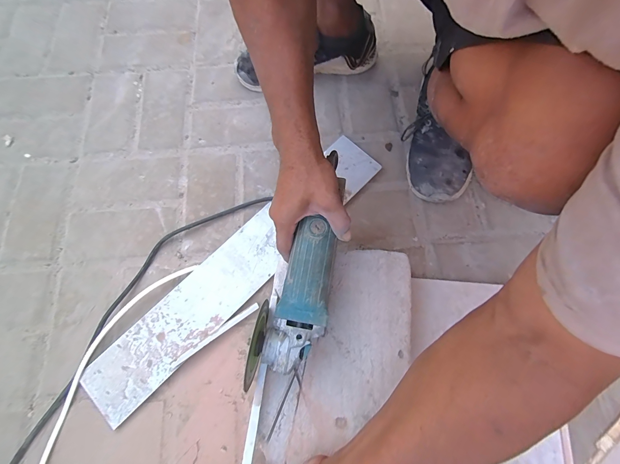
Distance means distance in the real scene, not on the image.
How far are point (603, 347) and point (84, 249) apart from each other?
2.174 feet

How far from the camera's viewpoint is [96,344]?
1.491 feet

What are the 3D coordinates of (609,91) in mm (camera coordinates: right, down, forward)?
(142, -66, 139)

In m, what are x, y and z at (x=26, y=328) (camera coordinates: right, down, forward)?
(-0.461, 0.156, 0.477)

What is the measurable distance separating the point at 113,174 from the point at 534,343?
0.667 meters

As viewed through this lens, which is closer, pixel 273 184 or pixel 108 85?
pixel 273 184

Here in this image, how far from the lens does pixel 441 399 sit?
24.4 cm

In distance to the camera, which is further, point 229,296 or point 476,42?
point 229,296

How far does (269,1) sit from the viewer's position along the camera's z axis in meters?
0.289

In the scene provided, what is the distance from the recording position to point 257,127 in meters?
0.594

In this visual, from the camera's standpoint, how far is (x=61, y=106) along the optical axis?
0.600 metres

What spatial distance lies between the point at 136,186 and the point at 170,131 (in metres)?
0.135

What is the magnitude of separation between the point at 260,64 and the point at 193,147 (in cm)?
31.4

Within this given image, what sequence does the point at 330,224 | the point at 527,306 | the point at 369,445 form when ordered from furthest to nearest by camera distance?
the point at 330,224 > the point at 369,445 > the point at 527,306

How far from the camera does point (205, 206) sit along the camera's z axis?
1.782 feet

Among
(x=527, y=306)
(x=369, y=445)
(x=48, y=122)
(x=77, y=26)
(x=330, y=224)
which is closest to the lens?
(x=527, y=306)

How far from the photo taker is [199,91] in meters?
0.618

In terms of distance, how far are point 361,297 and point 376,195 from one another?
0.209 metres

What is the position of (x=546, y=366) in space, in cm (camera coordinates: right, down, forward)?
(16.4, 9.3, 20.4)

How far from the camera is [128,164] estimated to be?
56.5 cm

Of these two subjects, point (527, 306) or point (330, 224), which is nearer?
point (527, 306)

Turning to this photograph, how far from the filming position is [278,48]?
1.000 feet

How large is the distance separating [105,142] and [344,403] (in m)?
0.630
